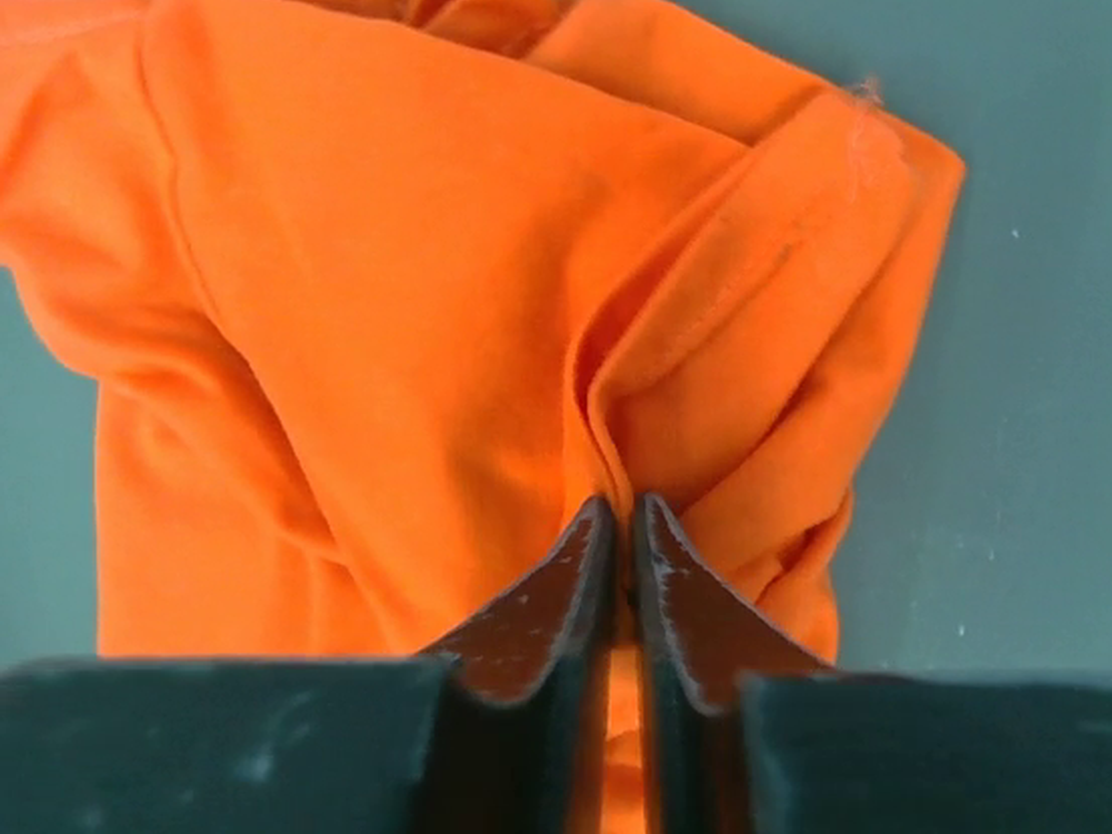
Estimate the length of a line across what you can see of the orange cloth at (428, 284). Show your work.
Actual size ≈ 18.5 cm
Edge pixels: (20, 283), (931, 286)
Apparent size = √((931 - 20)² + (286 - 283)²) = 911 px
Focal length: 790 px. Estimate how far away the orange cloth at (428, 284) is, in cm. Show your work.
Depth = focal length · actual size / apparent size = 790 · 18.5 / 911 = 16.0 cm
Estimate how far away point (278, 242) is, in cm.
15.2
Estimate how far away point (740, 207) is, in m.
0.137
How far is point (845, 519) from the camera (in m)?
0.159
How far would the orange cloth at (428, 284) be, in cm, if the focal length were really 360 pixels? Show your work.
Depth = focal length · actual size / apparent size = 360 · 18.5 / 911 = 7.3 cm
